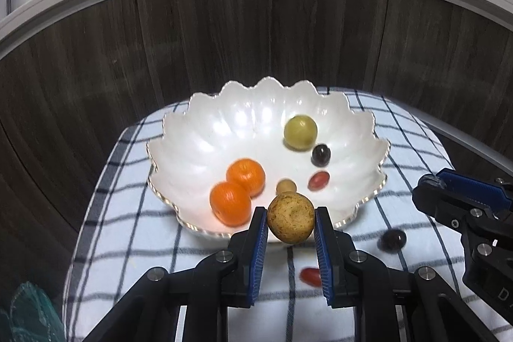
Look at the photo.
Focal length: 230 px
If the two were slid sideways, each keeping its distance from the camera, until they overlapped in the picture, which of the yellow-green round fruit @ [300, 129] or the dark fruit @ [393, 240] would be partly hidden? -> the yellow-green round fruit
To tow the dark fruit @ [393, 240] farther from the yellow-green round fruit @ [300, 129], which way should the robot drag it, left or right? -> right
Suppose the robot spins its wrist half a turn around the camera's viewing axis. Would the yellow-green round fruit @ [300, 129] then appear right or left of the dark fruit @ [393, 240]? -> right
Were both items moved onto the same ray from the camera without changing their distances, which would be the occluded one, the yellow-green round fruit @ [300, 129] or the dark fruit @ [393, 240]? -> the yellow-green round fruit
